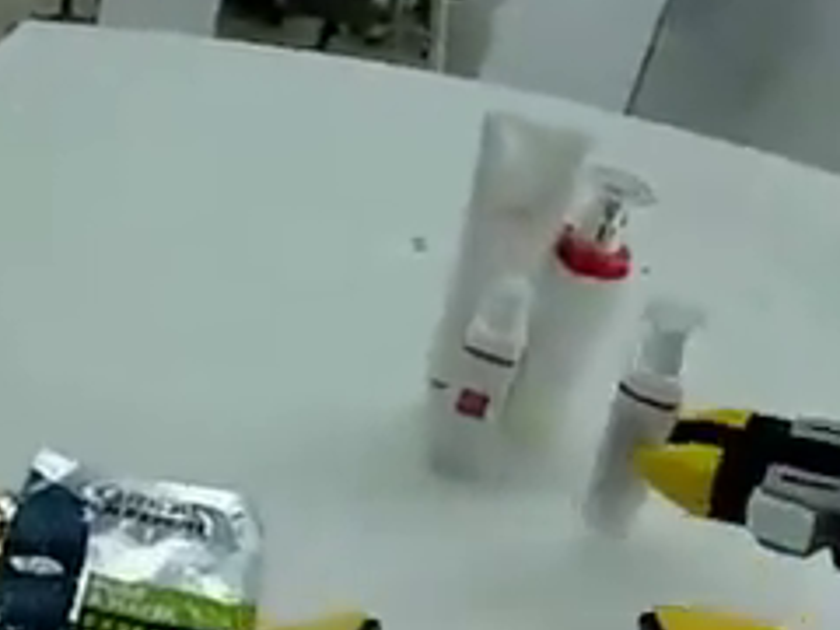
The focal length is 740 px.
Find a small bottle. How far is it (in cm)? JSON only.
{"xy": [586, 271], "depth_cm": 37.8}
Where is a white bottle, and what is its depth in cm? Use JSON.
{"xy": [649, 393], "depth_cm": 34.2}
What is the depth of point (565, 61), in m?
2.864
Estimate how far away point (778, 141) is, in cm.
299.9
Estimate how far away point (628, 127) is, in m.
1.194
